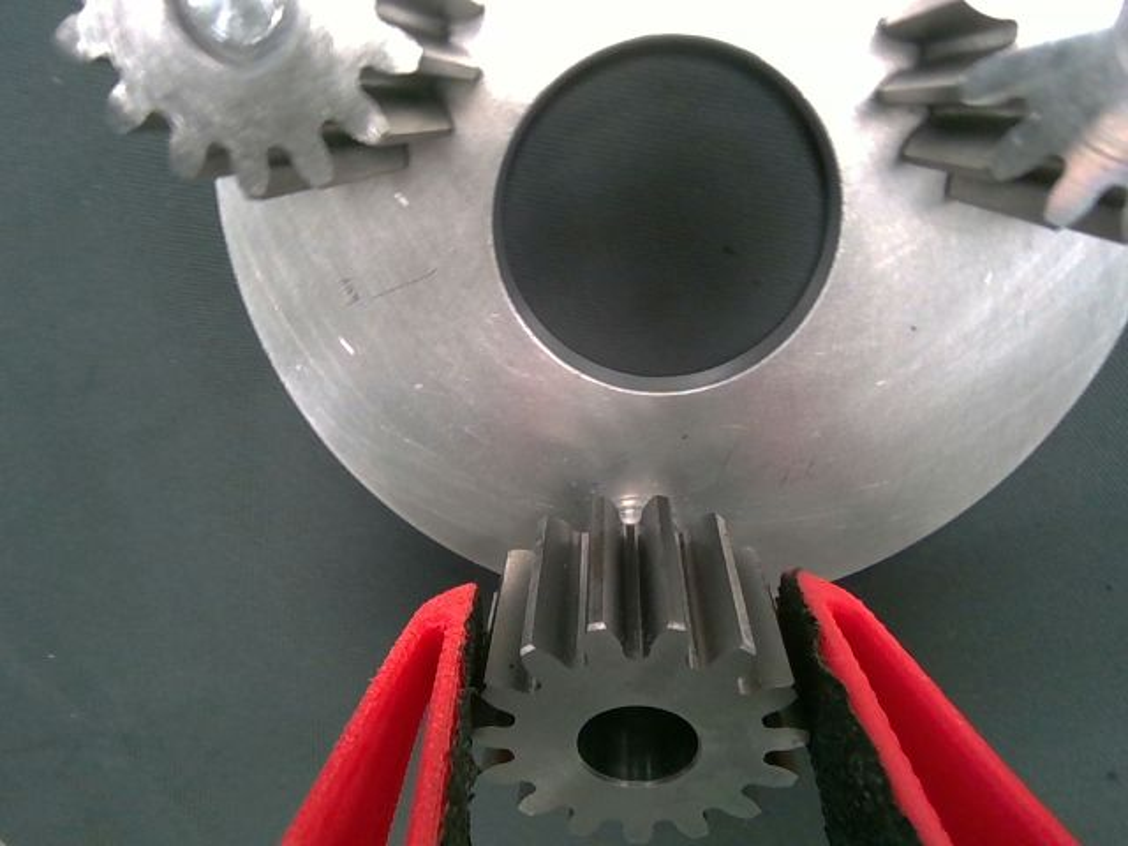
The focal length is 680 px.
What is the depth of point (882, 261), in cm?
9.5
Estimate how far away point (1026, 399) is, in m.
0.10
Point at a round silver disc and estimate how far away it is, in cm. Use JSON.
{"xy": [439, 353], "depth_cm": 10.6}
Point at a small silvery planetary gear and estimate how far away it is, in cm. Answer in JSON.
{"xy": [591, 697], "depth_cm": 8.1}
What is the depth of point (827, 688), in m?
0.08
